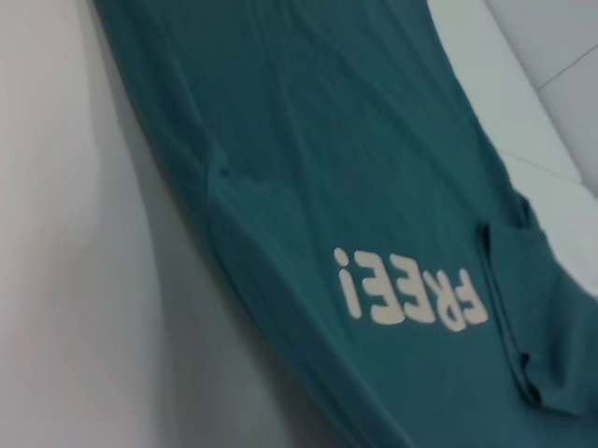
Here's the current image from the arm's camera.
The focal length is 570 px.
Operator: Depth ordering question: point [348, 200] in front of point [32, 161] relative to the camera?
Robot: No
Operator: Am I right that point [526, 237] is closer to the camera than point [316, 298], or not?
Robot: No
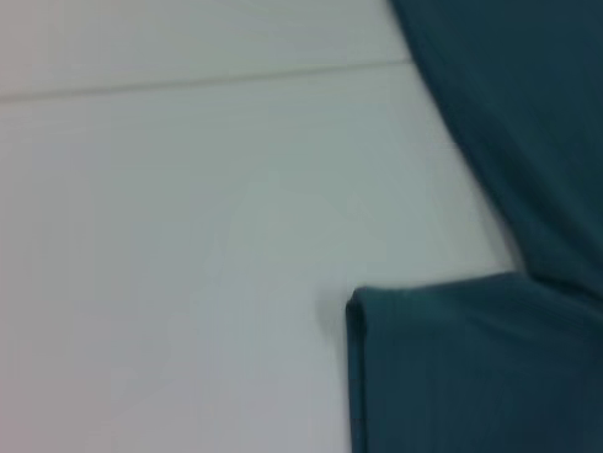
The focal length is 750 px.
Operator: Depth ordering question: point [96, 438] in front of point [9, 155] relative to the camera?
Robot: Yes
Operator: Am I right that point [64, 356] is closer to the camera than point [28, 62], or not?
Robot: Yes
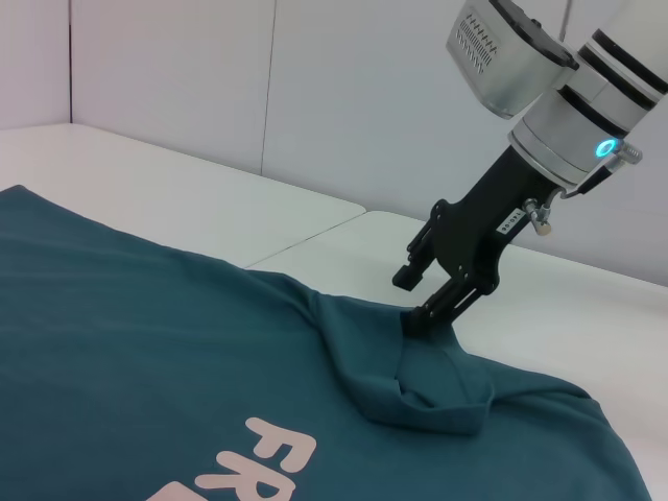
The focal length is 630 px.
Operator: Depth ordering question: point [36, 101] in front of point [133, 432] relative to the camera?
Robot: No
Operator: Am I right that point [524, 389] is closer to the camera than point [421, 22], or not?
Robot: Yes
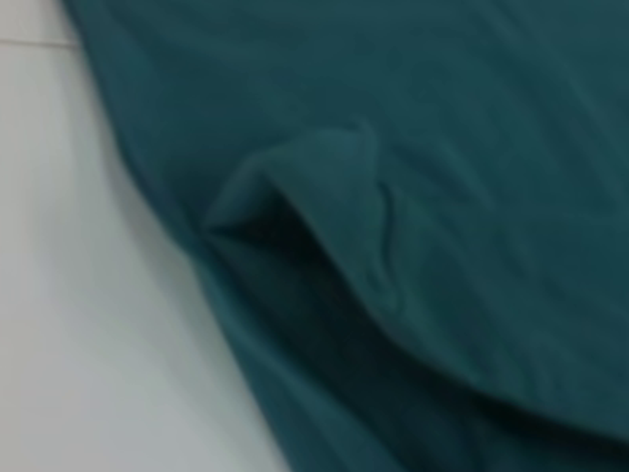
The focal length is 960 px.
Operator: Depth ordering question: point [404, 30] in front of point [628, 373] relative to the camera?
Robot: No
Operator: Am I right that point [617, 376] is closer to the camera than point [156, 67], or not?
Robot: Yes
